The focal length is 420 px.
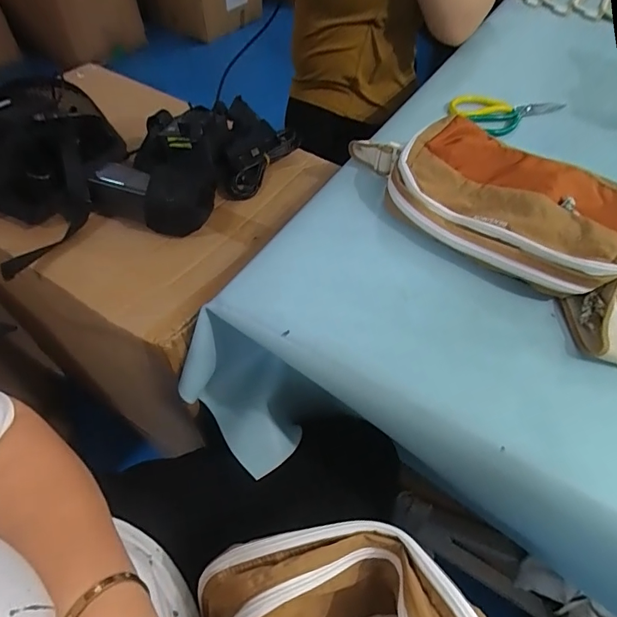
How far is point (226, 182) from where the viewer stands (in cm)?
59.1

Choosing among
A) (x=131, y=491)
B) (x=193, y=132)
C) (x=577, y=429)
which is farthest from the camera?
(x=193, y=132)

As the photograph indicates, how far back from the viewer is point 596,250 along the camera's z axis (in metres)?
0.430

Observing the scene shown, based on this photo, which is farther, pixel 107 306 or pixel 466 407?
pixel 107 306

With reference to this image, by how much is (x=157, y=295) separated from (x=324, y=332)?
0.212m

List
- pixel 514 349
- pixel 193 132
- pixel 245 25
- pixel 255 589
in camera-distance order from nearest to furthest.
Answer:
pixel 255 589 < pixel 514 349 < pixel 193 132 < pixel 245 25

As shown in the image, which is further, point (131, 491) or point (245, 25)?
point (245, 25)

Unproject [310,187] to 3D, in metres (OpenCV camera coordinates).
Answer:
(0.003, -0.175, 0.616)

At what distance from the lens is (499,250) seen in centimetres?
45.0

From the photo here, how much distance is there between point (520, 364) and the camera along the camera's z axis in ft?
1.315

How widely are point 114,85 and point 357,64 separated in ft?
1.476

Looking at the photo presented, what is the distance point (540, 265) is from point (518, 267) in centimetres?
2.1

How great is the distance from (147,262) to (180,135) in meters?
0.174

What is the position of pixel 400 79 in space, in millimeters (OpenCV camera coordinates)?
(182, -453, 839)

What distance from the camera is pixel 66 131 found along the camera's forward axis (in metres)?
0.570

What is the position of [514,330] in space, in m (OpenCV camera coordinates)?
(0.206, 0.022, 0.424)

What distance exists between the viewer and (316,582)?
325mm

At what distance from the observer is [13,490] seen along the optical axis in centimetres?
28.3

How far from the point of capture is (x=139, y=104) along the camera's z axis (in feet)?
2.604

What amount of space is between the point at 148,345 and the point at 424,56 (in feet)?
2.397

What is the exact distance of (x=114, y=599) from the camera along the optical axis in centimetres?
26.0

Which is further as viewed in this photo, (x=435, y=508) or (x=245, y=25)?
(x=245, y=25)

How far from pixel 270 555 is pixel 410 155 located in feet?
1.448
